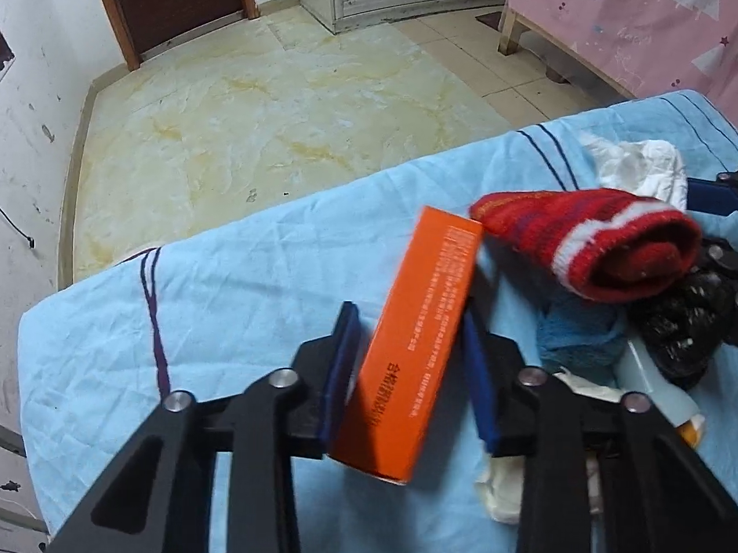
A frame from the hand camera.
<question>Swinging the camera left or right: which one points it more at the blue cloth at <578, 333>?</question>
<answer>right</answer>
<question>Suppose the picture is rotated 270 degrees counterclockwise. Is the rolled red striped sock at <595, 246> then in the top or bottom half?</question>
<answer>bottom</answer>
